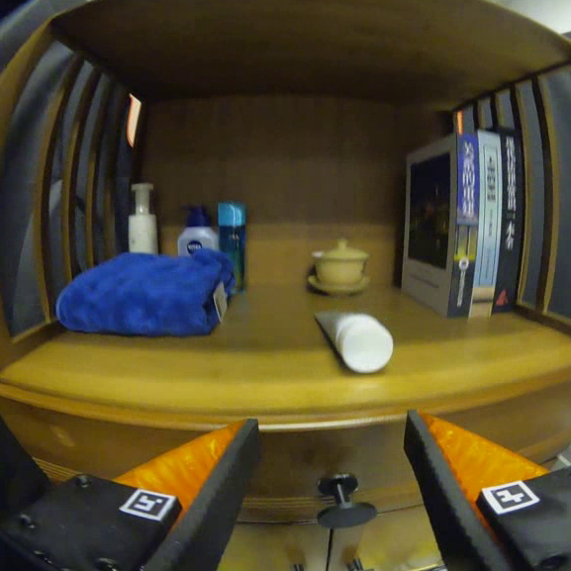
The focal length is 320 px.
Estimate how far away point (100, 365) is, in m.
0.216
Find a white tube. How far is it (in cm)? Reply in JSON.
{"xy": [355, 339], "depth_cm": 22.3}
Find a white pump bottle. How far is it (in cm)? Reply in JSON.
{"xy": [142, 219], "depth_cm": 42.0}
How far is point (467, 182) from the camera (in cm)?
33.1
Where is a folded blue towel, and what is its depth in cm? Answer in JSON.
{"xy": [145, 293], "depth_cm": 27.4}
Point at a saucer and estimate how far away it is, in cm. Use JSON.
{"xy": [339, 289], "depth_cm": 45.5}
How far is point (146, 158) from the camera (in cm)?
44.1
